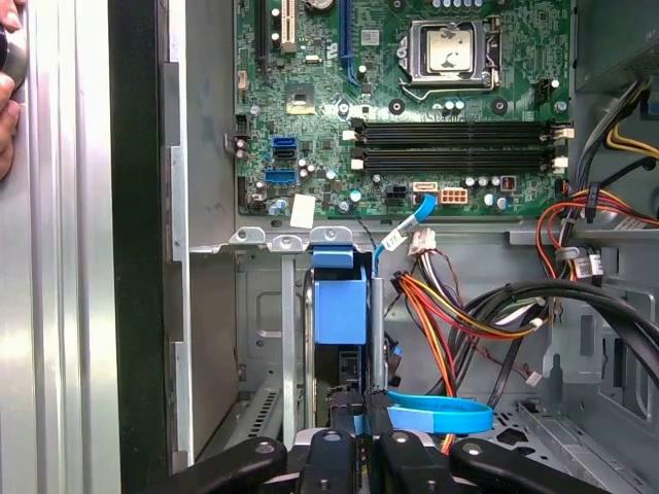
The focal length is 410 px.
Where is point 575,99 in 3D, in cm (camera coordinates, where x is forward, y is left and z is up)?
(30.9, -18.9, 11.7)

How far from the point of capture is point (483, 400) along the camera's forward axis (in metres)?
0.32

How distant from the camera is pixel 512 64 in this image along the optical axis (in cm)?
30.1

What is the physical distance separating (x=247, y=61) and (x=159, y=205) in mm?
200

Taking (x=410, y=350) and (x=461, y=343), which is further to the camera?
(x=410, y=350)

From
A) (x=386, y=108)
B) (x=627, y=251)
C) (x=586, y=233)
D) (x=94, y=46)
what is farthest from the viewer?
(x=94, y=46)

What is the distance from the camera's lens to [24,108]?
333 mm

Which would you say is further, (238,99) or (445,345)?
(238,99)

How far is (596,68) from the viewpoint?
28.5cm

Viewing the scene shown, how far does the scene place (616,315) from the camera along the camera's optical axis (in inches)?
8.71

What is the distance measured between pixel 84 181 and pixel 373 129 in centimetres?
24.2

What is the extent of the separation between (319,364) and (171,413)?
0.06 meters

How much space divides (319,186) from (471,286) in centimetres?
14.2

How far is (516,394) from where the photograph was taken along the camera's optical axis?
0.33 meters

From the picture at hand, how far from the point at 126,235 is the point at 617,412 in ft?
0.96

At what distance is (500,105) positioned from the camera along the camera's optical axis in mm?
302

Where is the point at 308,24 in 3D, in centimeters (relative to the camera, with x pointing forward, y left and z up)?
(30.6, 1.6, 17.3)

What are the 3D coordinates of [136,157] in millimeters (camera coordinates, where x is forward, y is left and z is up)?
(155, 74, 36)

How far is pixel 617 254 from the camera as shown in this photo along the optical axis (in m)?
0.25

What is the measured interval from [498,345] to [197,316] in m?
0.23

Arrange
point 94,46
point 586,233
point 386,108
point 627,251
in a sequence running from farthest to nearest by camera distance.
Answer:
point 94,46, point 386,108, point 586,233, point 627,251

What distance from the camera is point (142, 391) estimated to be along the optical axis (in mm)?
158

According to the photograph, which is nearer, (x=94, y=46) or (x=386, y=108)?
(x=386, y=108)
